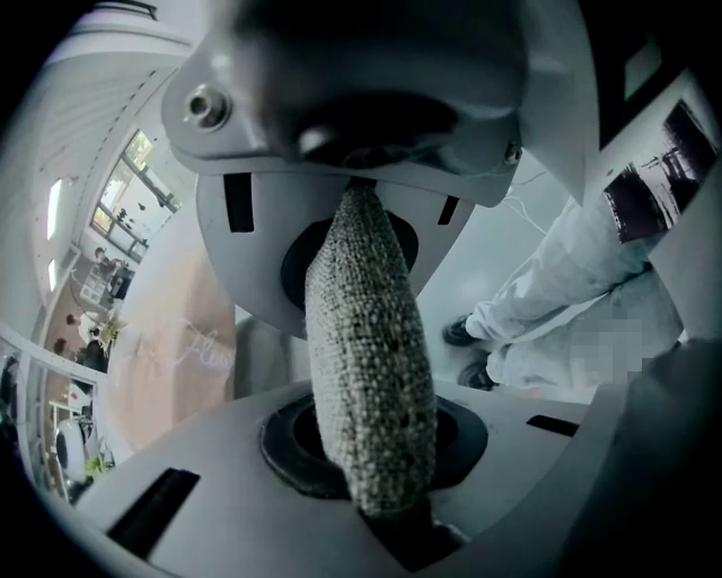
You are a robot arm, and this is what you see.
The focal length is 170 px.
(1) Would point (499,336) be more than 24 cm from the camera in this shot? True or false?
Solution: True.
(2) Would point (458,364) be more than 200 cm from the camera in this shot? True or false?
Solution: False.
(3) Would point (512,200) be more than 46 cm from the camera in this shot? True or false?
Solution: True.
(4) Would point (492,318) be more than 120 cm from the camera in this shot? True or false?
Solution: False.
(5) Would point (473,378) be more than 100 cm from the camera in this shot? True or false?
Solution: False.
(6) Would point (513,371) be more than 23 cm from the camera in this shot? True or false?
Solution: True.
